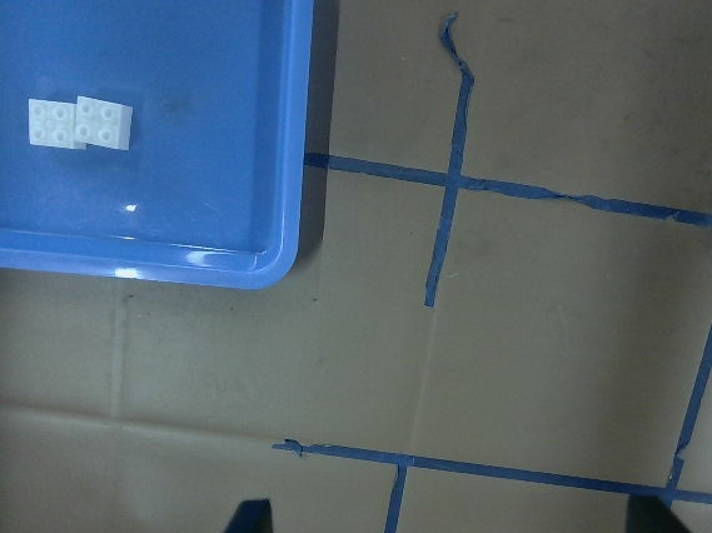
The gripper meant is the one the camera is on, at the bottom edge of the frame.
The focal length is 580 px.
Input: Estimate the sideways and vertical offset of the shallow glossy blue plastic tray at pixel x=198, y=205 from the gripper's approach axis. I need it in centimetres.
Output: left 17.2, then up 9.8
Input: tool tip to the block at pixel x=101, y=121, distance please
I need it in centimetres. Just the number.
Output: 39.4
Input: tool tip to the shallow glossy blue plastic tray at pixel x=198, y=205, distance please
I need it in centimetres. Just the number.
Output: 36.4
